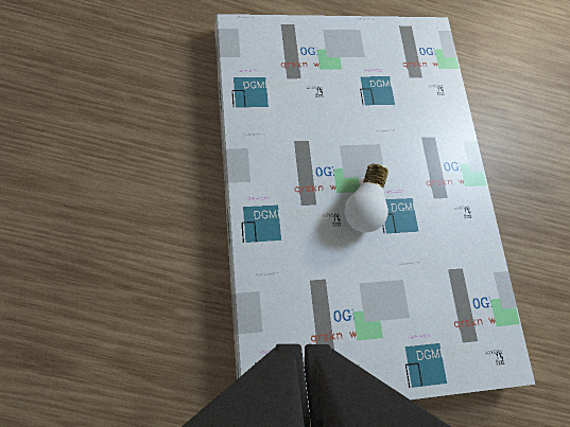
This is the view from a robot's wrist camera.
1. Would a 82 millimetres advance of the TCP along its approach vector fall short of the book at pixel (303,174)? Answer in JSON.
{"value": true}
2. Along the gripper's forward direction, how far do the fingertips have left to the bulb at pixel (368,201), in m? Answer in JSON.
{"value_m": 0.110}
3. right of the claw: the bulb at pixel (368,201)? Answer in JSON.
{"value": true}
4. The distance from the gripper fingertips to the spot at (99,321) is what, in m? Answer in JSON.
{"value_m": 0.144}
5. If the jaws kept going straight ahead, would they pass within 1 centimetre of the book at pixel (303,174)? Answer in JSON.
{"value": false}
